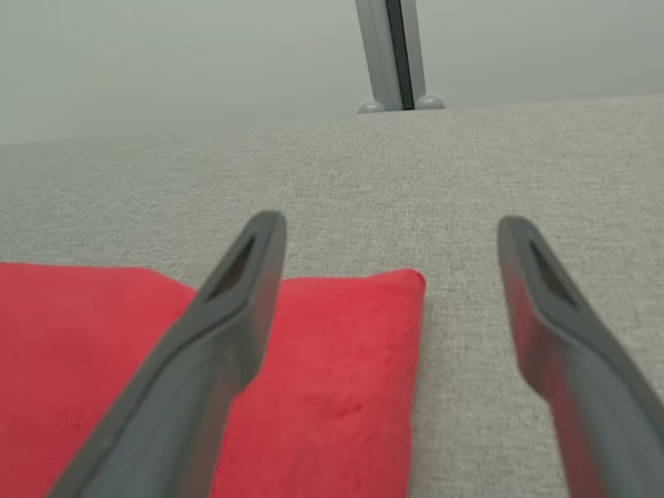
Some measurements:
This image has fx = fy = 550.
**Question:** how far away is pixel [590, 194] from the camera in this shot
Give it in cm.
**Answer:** 26

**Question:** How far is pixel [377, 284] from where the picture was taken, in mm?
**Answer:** 200

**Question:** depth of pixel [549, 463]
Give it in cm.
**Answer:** 16

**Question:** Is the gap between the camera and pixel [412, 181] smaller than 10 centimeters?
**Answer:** No.

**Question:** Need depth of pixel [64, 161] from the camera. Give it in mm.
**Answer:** 450

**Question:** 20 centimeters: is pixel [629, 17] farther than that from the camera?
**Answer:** Yes.

